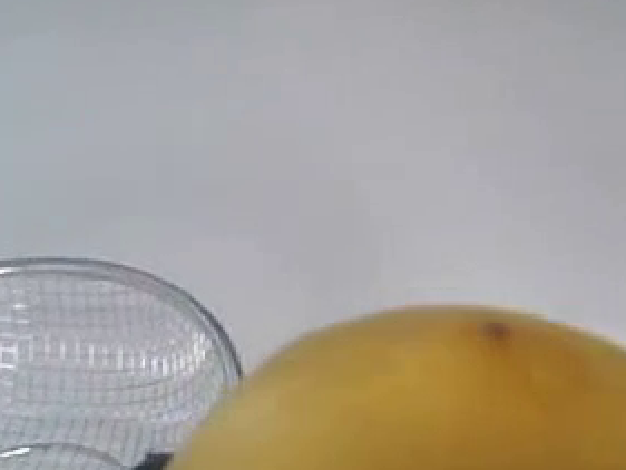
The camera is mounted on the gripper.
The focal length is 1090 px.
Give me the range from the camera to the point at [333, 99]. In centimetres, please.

64.7 centimetres

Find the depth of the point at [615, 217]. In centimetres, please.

51.6 centimetres

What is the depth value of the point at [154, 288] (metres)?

0.418 metres

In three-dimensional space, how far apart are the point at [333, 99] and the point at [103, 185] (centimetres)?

14.0 centimetres

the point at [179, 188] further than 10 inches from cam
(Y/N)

Y

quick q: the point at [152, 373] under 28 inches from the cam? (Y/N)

Y

